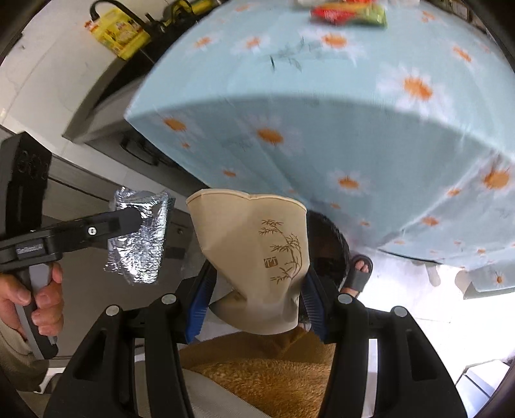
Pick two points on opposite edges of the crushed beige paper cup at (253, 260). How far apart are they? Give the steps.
Actual span ≈ 5.2 cm
Opposite edges: (211, 263), (308, 258)
Span in pixels = √((308 - 211)² + (263 - 258)²) = 97 px
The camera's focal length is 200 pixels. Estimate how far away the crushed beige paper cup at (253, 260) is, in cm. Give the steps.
Depth = focal length · actual span / span in pixels = 200 · 5.2 / 97 = 10.7 cm
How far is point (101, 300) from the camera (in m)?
0.630
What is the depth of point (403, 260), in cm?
72.0
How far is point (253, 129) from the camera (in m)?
0.158
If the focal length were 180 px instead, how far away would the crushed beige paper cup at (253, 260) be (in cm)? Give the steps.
Depth = focal length · actual span / span in pixels = 180 · 5.2 / 97 = 9.6 cm
